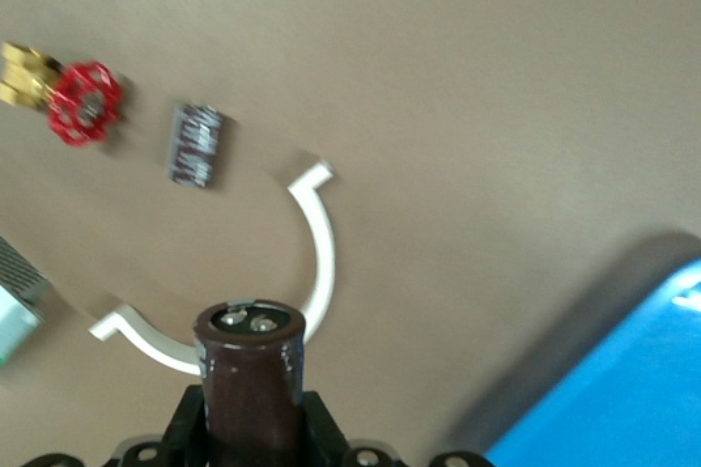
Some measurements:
Q: Suppose a pointer is wrongly resting on the red valve at (80,105) instead of the small dark capacitor at (198,145). To fix it, should it slide left or right in the picture?
A: right
Q: When passing the red valve at (80,105) over to the dark brown cylindrical capacitor at (251,400), does the object travel rightward in the photo?
A: yes
Q: Which of the dark brown cylindrical capacitor at (251,400) or the red valve at (80,105) leaves more empty space between itself and the bottom of the image?
A: the red valve
Q: In an upside-down mirrored copy of this picture, flipped only top to bottom, which half holds the small dark capacitor at (198,145): right or left?
A: left
